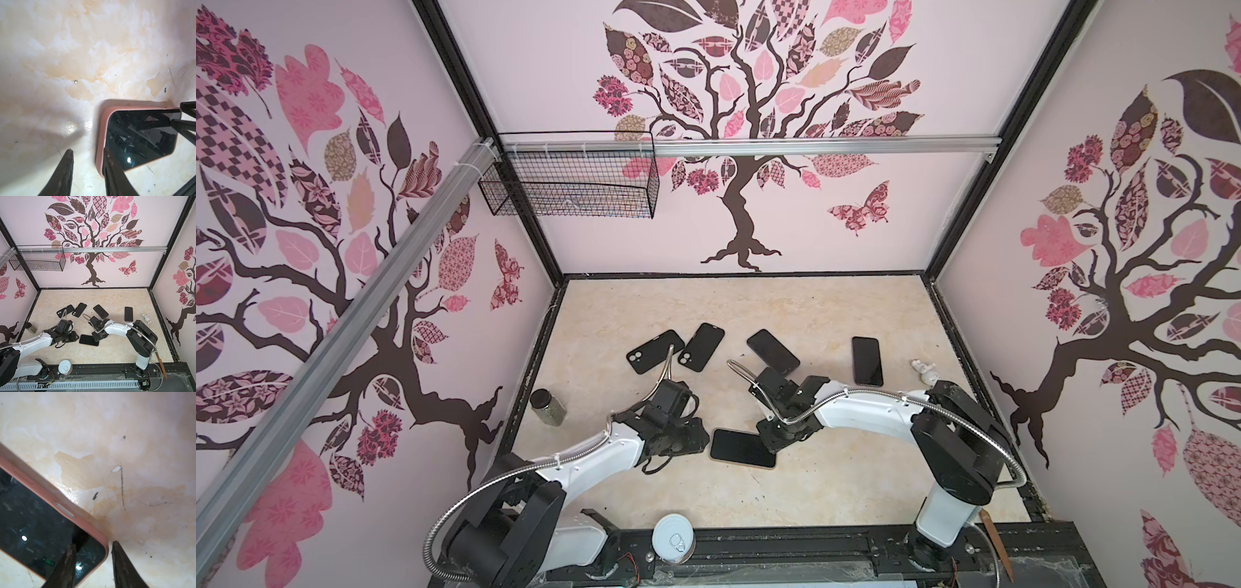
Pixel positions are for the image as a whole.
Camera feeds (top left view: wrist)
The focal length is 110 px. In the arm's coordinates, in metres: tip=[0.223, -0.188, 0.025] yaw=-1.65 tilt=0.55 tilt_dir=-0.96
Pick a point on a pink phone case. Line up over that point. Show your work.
Pink phone case: pixel (101, 135)
Where the gripper would land: (78, 145)
Gap right in the picture ~ 0.022 m
Gap up in the picture ~ 0.008 m
Picture right, in the arm's axes = (cos(yaw), sin(yaw)) = (cos(-1.65), sin(-1.65)) = (-0.079, -0.997)
Picture up, in the arm's axes = (-sin(yaw), cos(yaw)) = (0.997, -0.079)
Move = gap right * picture right + gap up * picture up = 0.022 * (-0.079, -0.997) + 0.008 * (0.997, -0.079) = (0.006, -0.023) m
Target = tip + move = (0.223, -0.188) + (0.006, -0.023) = (0.229, -0.211) m
Distance to move = sqrt(0.006**2 + (-0.023)**2) = 0.024 m
Lined up already (within 0.02 m)? 0.024 >= 0.02, so no
